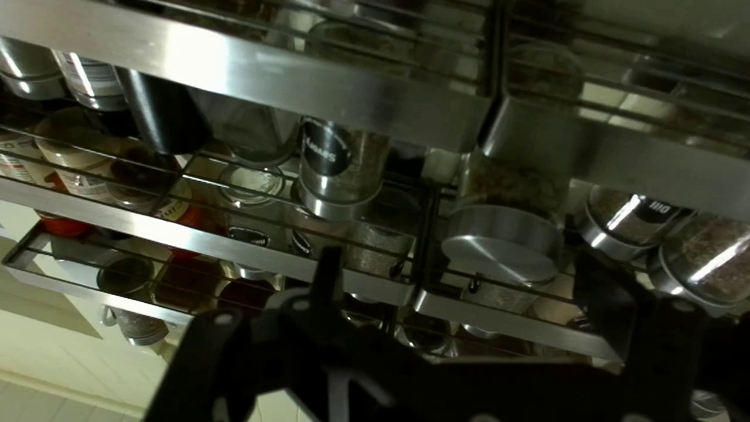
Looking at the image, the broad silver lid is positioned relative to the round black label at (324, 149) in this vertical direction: down.
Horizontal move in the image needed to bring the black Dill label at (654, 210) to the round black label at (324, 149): left.
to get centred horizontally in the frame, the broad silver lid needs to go left.
